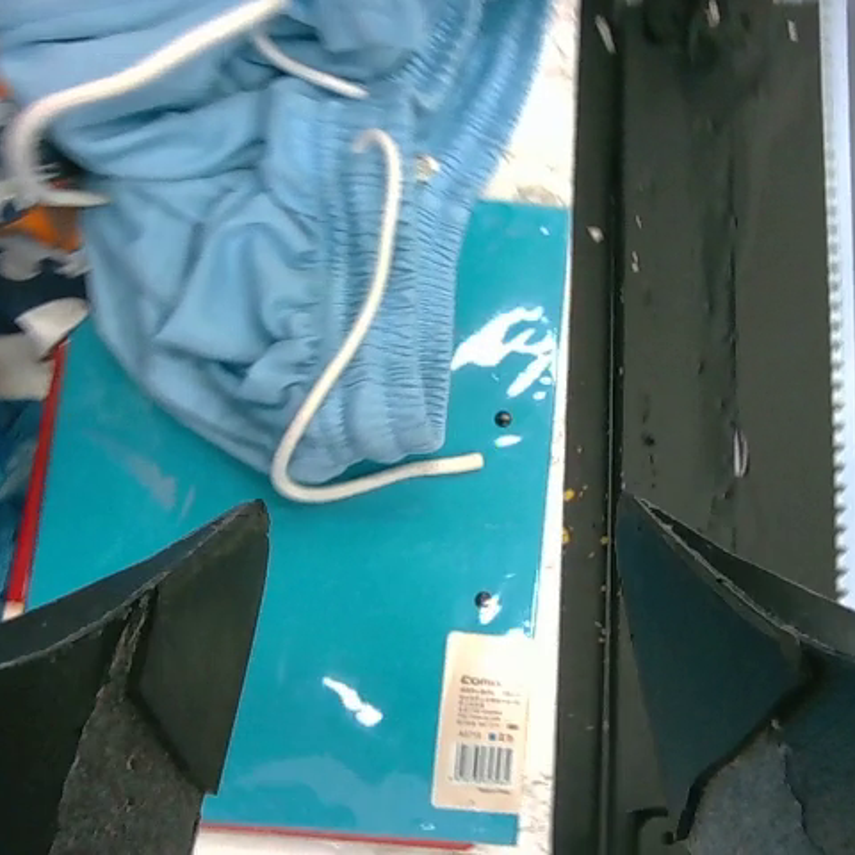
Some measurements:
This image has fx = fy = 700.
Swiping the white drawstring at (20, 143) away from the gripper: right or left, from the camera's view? left
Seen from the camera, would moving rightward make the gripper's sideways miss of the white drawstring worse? yes
